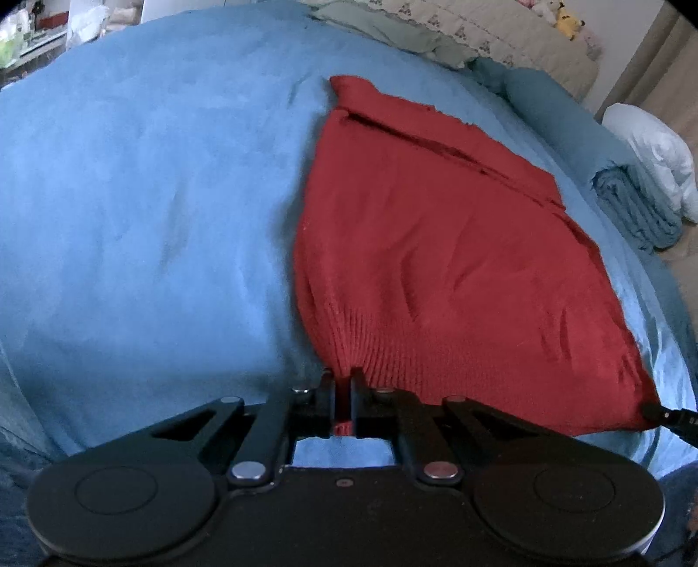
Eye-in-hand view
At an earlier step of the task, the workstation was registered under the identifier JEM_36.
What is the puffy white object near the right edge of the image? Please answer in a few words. It appears to be a pillow.
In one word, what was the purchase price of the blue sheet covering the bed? Indeterminable
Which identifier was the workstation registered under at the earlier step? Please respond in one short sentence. The workstation was registered under the identifier JEM_36.
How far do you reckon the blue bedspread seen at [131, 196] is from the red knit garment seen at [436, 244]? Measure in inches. 9 inches.
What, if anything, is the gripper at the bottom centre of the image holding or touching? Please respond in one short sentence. The gripper is holding the edge of a red knit garment.
